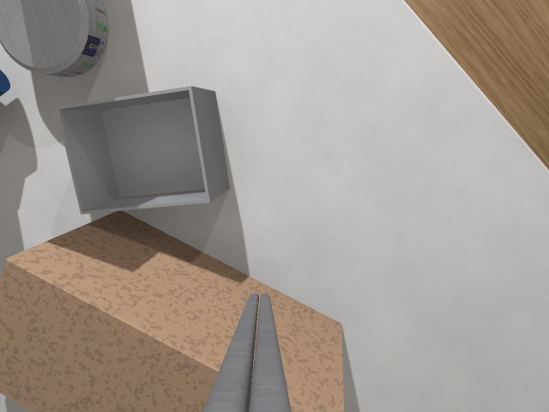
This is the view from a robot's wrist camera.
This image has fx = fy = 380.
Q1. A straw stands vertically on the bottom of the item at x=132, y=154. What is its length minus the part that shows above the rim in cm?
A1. 5.4 centimetres

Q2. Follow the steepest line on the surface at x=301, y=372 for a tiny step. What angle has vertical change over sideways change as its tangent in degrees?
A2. 90 deg

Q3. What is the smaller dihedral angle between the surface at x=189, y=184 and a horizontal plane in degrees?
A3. 0 deg

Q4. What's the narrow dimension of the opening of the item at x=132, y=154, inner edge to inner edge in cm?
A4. 8.0 centimetres

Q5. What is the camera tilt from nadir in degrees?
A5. 16 deg

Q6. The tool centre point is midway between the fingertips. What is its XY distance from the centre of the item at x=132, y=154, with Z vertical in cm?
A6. 13.1 centimetres

